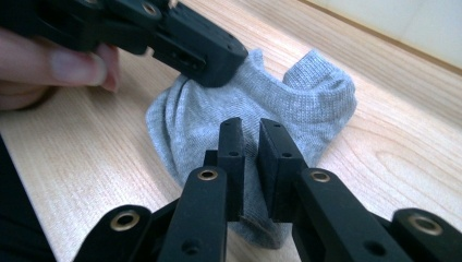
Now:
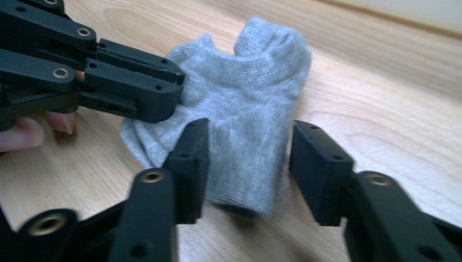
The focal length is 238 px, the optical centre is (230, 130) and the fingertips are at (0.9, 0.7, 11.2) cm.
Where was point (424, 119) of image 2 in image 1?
[447, 149]
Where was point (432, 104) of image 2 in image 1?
[454, 136]
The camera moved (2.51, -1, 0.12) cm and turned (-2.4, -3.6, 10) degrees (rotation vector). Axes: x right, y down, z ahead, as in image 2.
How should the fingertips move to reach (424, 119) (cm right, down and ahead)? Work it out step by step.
In image 1: (447, 149)
Lens distortion: small
With the camera's turn undone = (447, 149) rotated by (2.4, 3.6, -10) degrees = (475, 98)
Parallax in x = 475 - 424 = 51 px
Pixels from centre = 475 - 230 = 245 px
Depth = (focal length * move right - pixels from centre * move ahead) / parallax = (238 * 2.51 - 245 * 0.12) / 51 = (597.38 - 29.4) / 51 = 567.98 / 51 = 11.1 cm
Right of the camera: about 9.2 cm
Down from the camera: about -0.5 cm
Offset = (right, down, depth) - fingertips = (9.2, -0.5, 11.1) - (0.9, 0.7, 11.2) = (8.3, -1.2, -0.1) cm
Between the fingers? no
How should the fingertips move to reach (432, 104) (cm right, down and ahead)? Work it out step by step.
In image 1: (454, 136)
Lens distortion: small
With the camera's turn undone = (454, 136) rotated by (2.4, 3.6, -10) degrees = (481, 83)
Parallax in x = 481 - 432 = 49 px
Pixels from centre = 481 - 230 = 251 px
Depth = (focal length * move right - pixels from centre * move ahead) / parallax = (238 * 2.51 - 251 * 0.12) / 49 = (597.38 - 30.12) / 49 = 567.26 / 49 = 11.6 cm
Right of the camera = (x - centre x) * depth / focal length = (432 - 230) * 11.6 / 238 = 9.8 cm
Down from the camera = (y - centre y) * depth / focal length = (104 - 130) * 11.6 / 238 = -1.3 cm
Offset = (right, down, depth) - fingertips = (9.8, -1.3, 11.6) - (0.9, 0.7, 11.2) = (8.9, -2.0, 0.4) cm
Between the fingers? no
